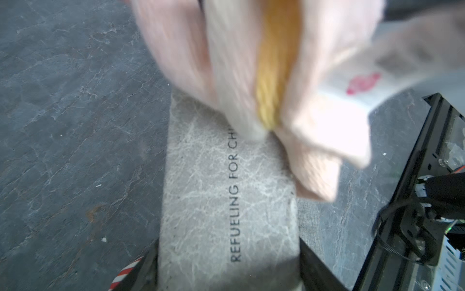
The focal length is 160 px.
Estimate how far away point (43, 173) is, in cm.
17.1
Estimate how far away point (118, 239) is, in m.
0.168
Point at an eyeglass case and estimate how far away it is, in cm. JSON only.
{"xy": [226, 197], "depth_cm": 7.6}
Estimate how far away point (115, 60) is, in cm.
23.4
